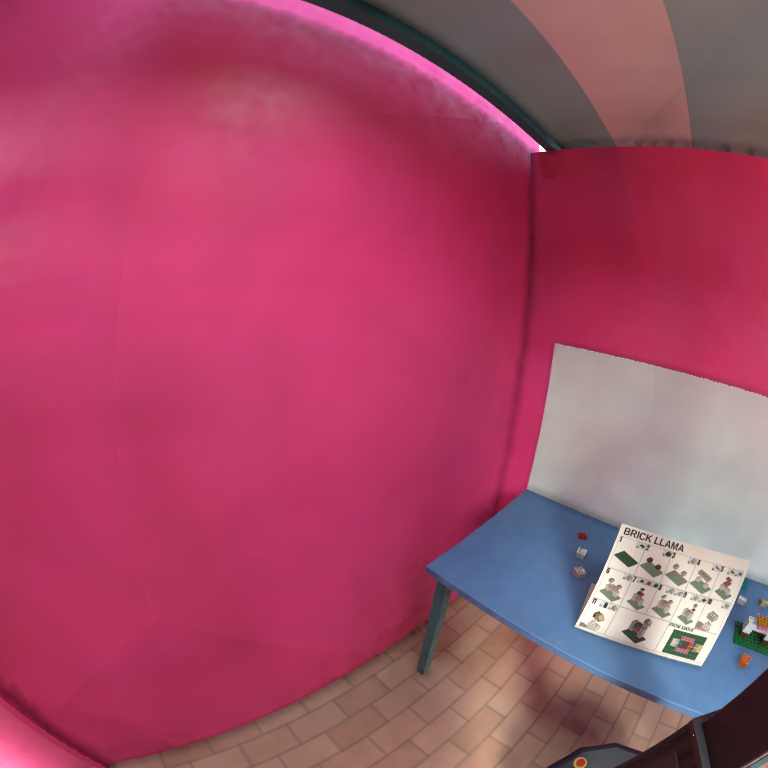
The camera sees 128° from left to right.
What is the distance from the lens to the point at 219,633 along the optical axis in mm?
651

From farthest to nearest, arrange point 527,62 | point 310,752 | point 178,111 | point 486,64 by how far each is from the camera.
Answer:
point 310,752, point 486,64, point 527,62, point 178,111

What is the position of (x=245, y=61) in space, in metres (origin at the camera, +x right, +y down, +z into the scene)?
(-0.258, -0.601, 0.400)

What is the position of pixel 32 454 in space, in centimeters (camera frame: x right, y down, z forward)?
(-57.7, 11.6, 34.2)

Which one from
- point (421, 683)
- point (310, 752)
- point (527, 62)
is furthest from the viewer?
point (421, 683)

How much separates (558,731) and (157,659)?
144.3 cm

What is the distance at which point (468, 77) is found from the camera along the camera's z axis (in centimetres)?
62.9

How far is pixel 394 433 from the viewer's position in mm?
896

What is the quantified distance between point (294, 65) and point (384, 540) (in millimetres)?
1252

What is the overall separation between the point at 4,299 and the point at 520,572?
134.2 centimetres

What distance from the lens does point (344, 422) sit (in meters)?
0.775

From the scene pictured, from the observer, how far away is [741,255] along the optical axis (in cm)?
57.9

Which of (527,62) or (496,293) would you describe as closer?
(527,62)

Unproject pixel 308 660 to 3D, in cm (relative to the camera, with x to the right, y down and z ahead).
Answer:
(-26.2, 96.0, 90.1)

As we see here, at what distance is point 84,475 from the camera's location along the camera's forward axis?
41.4cm

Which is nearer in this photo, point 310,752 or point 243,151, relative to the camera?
point 243,151

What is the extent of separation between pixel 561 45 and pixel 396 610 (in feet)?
6.159

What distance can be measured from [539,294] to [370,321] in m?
0.777

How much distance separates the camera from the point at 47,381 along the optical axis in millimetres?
351

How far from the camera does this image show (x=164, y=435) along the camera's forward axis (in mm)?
510

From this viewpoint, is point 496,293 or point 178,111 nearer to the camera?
point 178,111

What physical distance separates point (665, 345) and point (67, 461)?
1.535m

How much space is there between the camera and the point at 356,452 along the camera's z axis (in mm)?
822
